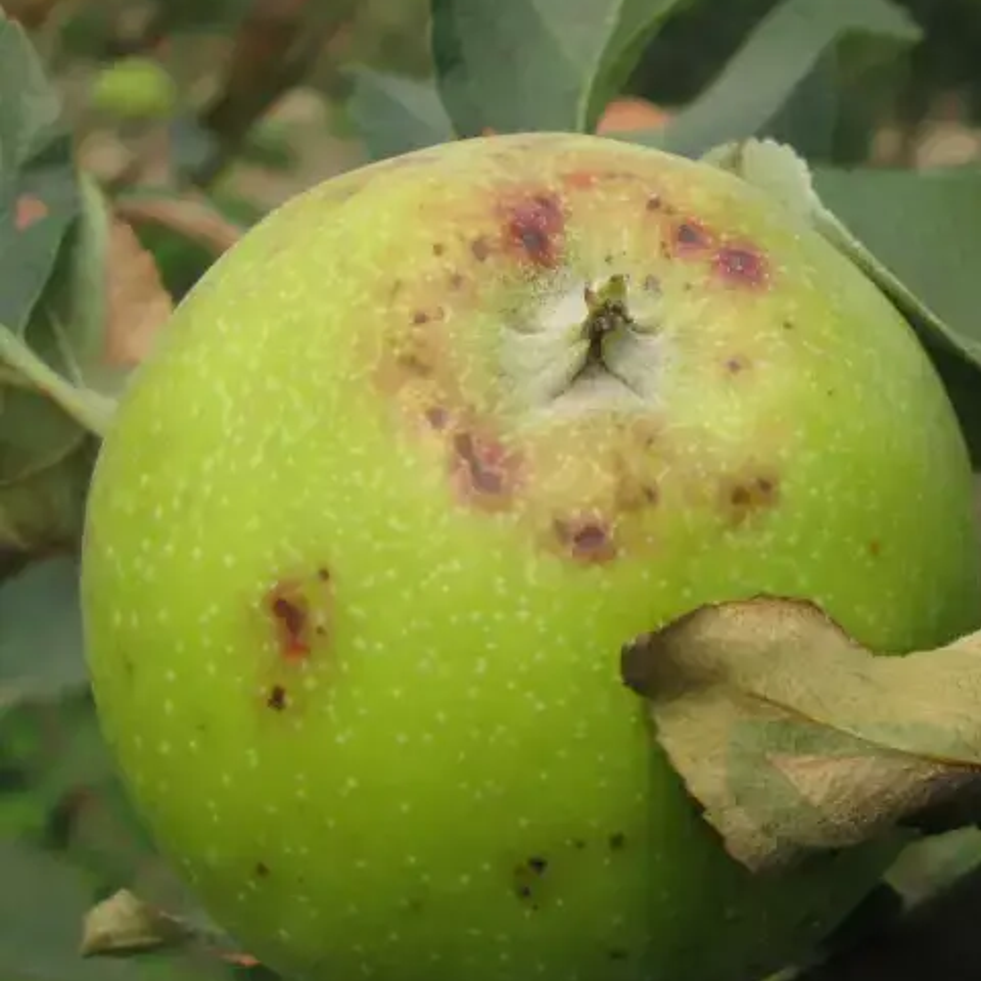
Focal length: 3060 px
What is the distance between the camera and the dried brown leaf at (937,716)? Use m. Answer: About 0.222 m.
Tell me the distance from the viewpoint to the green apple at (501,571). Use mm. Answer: About 221 mm.
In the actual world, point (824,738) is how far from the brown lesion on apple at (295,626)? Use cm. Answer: About 3.9 cm.
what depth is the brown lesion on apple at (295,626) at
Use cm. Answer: About 22.4 cm.
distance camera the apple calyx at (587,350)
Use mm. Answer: About 231 mm.
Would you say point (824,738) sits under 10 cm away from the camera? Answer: No.
